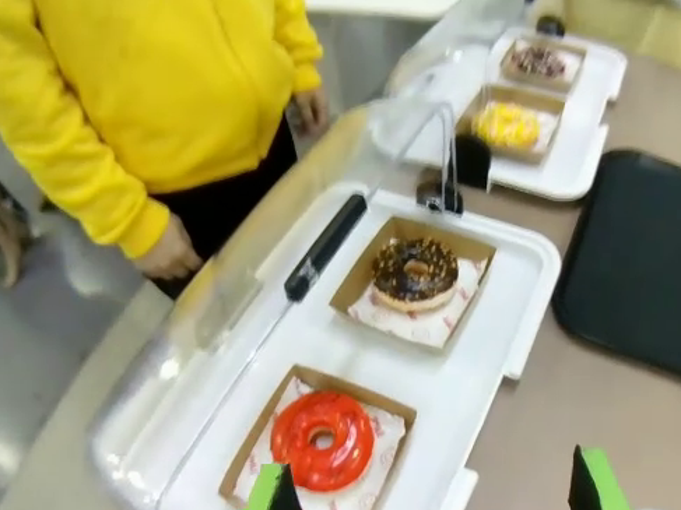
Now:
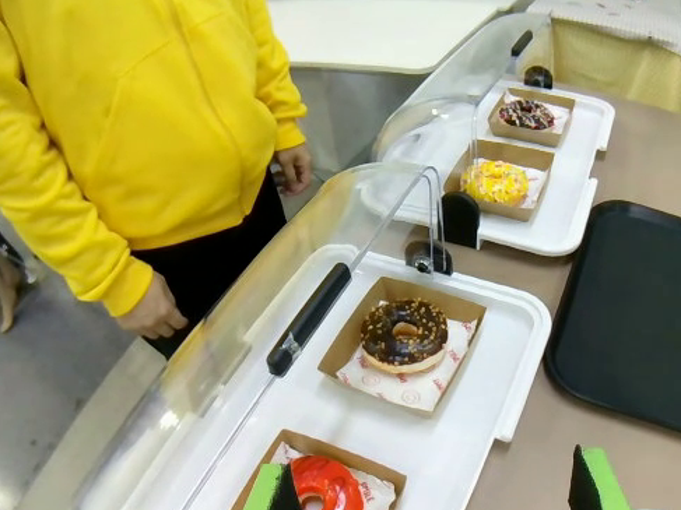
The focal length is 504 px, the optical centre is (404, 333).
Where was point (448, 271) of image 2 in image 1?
[459, 211]
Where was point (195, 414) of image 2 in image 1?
[205, 351]
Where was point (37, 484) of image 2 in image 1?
[42, 438]
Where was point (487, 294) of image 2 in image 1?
[497, 234]
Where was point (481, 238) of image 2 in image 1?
[492, 181]
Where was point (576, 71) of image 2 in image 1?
[588, 24]
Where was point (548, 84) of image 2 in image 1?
[561, 32]
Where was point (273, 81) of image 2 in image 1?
[290, 23]
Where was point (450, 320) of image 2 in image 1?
[461, 260]
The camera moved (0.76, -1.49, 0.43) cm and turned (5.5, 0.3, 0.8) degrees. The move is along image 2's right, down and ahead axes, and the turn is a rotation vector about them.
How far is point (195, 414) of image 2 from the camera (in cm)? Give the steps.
Match in image 1: (205, 351)
Lens distortion: too large to triangulate
Depth ≈ 49.3 cm
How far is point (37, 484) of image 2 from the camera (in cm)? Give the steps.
Match in image 1: (42, 438)
Lens distortion: too large to triangulate
Depth ≈ 131.2 cm
